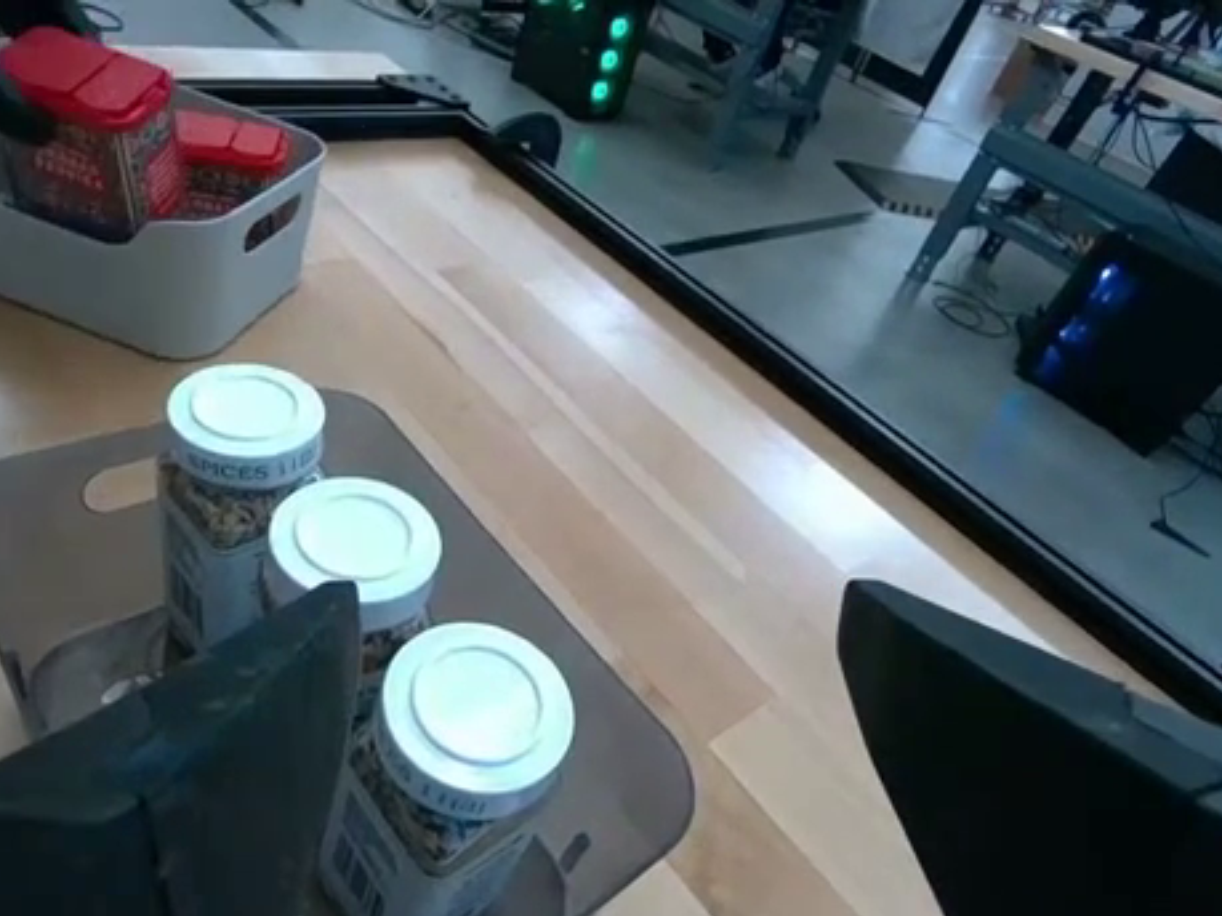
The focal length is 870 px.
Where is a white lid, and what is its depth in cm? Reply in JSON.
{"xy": [475, 704], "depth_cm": 19.7}
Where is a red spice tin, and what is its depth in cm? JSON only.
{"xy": [97, 182], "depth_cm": 38.3}
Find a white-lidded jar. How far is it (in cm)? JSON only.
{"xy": [246, 414], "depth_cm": 25.2}
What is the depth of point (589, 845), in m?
0.277
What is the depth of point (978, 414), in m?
2.307
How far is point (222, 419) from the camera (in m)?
0.247
